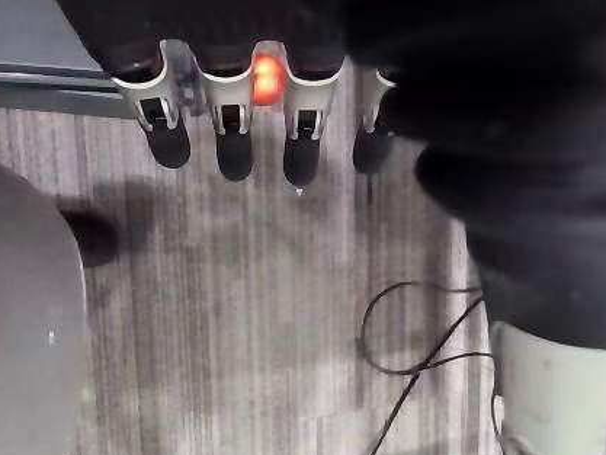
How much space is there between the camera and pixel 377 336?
70.0cm

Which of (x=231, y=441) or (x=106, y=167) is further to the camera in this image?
(x=231, y=441)

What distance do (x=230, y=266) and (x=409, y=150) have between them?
0.34 meters

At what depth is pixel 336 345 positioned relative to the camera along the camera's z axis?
67.5cm

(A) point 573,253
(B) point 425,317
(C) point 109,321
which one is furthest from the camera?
(B) point 425,317

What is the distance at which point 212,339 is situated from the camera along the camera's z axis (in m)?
0.61

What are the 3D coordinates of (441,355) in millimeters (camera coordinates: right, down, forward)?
(236, 219, 744)

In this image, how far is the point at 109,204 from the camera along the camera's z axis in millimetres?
565

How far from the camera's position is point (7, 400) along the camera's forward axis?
0.15 m

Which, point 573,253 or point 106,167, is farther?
point 106,167

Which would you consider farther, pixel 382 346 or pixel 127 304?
pixel 382 346

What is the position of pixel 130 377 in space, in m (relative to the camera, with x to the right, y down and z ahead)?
(-0.232, 0.201, 0.568)

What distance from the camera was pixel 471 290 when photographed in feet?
2.52

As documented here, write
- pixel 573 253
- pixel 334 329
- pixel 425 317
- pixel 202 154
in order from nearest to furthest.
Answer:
pixel 573 253, pixel 202 154, pixel 334 329, pixel 425 317

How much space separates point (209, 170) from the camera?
2.000ft

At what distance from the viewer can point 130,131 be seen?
57.5 centimetres

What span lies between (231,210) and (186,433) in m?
0.32

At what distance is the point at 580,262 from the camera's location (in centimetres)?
6.7

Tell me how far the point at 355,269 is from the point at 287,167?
521mm

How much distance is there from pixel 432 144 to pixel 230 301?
0.57 metres

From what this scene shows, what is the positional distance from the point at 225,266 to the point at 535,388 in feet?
1.81

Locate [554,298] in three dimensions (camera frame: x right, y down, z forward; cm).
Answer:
(4.1, 1.2, 7.3)

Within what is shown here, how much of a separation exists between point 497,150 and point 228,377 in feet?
2.00
